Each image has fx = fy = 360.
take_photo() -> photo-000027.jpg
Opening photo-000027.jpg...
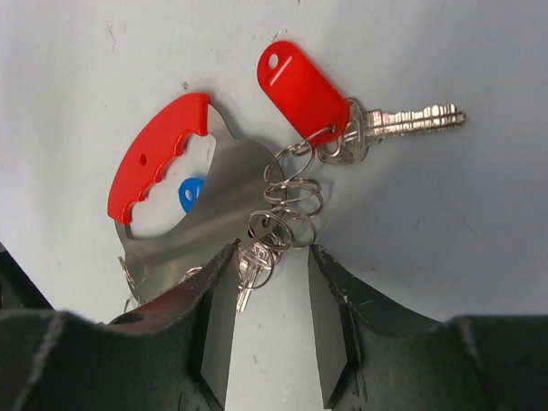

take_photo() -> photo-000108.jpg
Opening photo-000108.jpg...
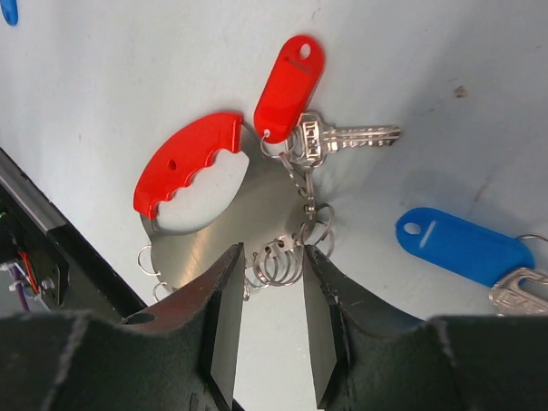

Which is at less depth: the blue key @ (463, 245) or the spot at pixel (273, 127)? the blue key @ (463, 245)
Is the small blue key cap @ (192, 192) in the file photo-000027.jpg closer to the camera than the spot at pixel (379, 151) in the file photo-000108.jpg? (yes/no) no
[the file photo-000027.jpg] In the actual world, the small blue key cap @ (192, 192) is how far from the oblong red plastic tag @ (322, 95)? 0.085 m
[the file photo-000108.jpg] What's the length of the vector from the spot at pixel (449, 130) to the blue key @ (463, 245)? 0.043 m
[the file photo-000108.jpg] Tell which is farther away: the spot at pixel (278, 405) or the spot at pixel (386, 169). the spot at pixel (278, 405)
